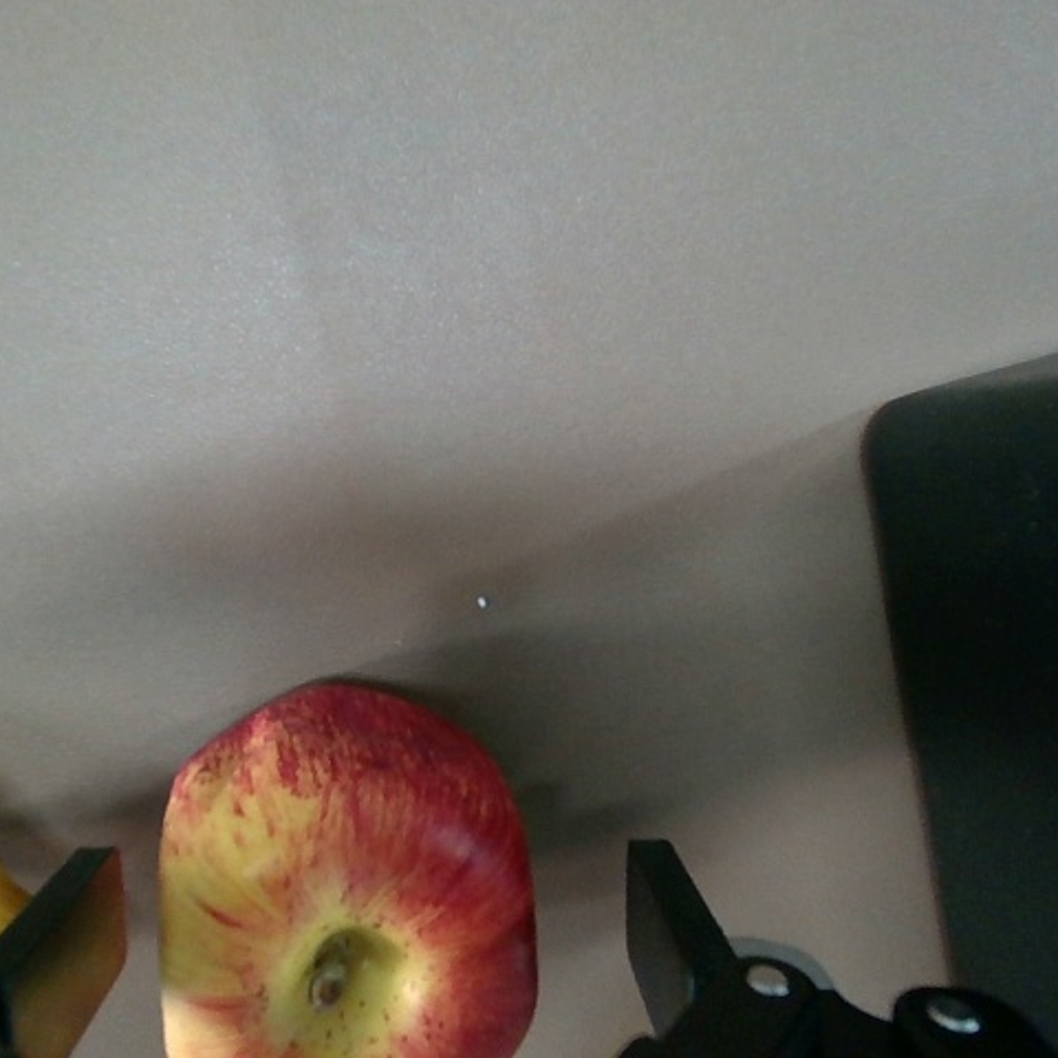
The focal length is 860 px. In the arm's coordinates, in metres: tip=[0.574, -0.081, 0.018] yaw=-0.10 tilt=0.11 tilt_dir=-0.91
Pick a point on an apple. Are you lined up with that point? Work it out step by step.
Apple: pixel (344, 882)
Where the gripper would land: (380, 861)
Gap right in the image ~ -0.005 m
Gap up in the image ~ 0.015 m (measured in the arm's xy plane; from this camera angle, the point appears below the landing spot)
Image right, in the arm's axes = (cos(yaw), sin(yaw)) = (cos(-0.10), sin(-0.10)) = (0.995, -0.100)
Image up, in the arm's axes = (-sin(yaw), cos(yaw)) = (0.100, 0.995)
Move = gap right * image right + gap up * image up = -0.005 * (0.995, -0.100) + 0.015 * (0.100, 0.995) = (-0.003, 0.015) m
New position = tip + move = (0.574, -0.081) + (-0.003, 0.015) = (0.571, -0.066) m
Distance to move = sqrt((-0.003)**2 + 0.015**2) = 0.015 m
Lined up (within 0.02 m)? 0.015 < 0.02, so yes
